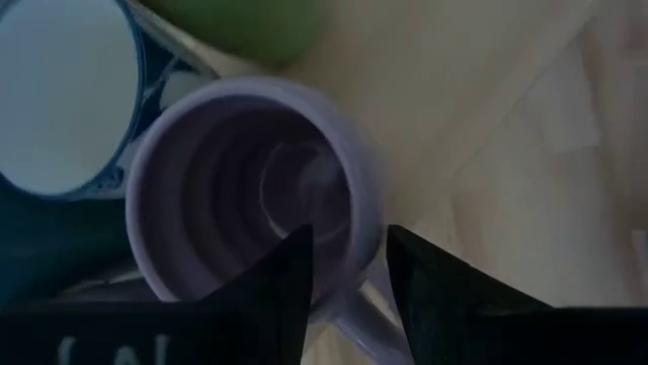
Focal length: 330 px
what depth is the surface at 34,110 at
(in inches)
4.9 inches

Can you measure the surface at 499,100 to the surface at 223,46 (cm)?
14.9 centimetres

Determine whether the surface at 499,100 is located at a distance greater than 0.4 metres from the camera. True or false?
false

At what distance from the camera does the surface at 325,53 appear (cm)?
20.7 centimetres

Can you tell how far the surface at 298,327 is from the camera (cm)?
7.6 centimetres

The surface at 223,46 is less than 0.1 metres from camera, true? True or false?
false

